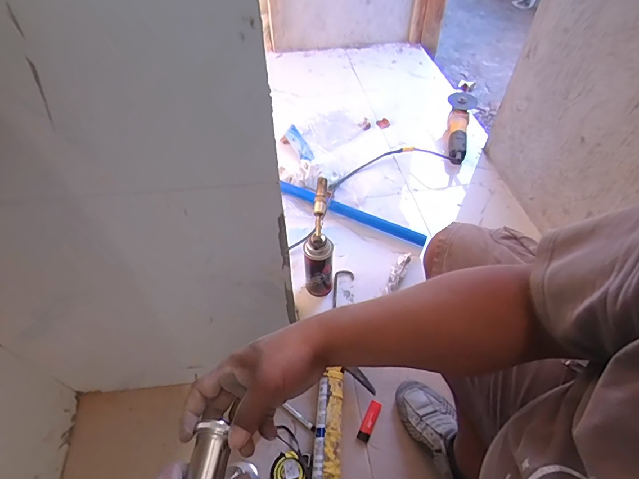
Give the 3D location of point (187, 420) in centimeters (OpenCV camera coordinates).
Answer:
(-12.1, 16.7, 34.0)

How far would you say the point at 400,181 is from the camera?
47.45 inches

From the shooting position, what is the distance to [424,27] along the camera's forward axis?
163.7cm

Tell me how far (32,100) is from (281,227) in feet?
0.862

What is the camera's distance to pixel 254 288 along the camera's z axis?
559 millimetres

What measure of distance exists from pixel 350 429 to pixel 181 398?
0.368 metres

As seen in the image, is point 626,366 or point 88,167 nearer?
point 626,366

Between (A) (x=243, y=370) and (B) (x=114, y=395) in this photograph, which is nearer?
(A) (x=243, y=370)

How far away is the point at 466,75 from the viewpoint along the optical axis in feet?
6.449

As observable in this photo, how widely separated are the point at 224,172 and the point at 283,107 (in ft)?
3.883

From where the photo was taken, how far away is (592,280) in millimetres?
275

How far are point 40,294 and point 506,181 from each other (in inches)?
49.17

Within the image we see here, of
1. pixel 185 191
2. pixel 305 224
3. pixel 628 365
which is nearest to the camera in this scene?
pixel 628 365

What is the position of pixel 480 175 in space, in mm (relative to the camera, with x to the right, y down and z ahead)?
(538, -213, 1237)

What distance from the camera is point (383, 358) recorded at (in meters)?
0.381

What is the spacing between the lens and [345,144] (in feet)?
4.333

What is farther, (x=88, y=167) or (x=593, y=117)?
(x=593, y=117)

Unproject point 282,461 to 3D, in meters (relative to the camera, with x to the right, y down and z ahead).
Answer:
(-0.069, 0.416, 0.693)

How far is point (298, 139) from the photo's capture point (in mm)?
1280

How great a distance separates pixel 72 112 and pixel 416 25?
1656 mm

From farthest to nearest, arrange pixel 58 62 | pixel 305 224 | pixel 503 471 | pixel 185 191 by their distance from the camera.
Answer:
pixel 305 224
pixel 185 191
pixel 503 471
pixel 58 62

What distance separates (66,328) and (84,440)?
32.1 cm

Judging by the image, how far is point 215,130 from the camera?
0.355 metres
